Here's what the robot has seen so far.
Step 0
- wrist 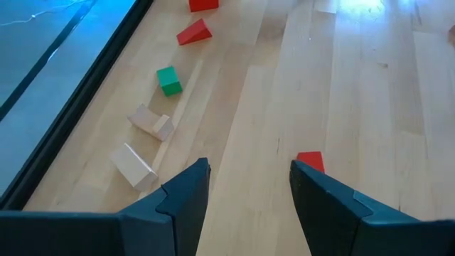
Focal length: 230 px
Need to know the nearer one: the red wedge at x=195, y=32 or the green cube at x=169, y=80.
the green cube
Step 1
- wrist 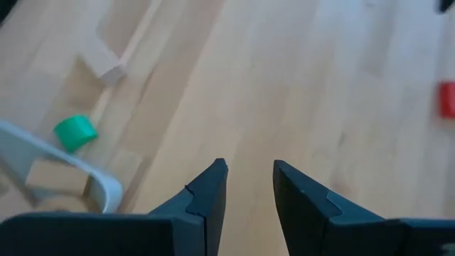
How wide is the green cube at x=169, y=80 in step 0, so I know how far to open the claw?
0.032 m
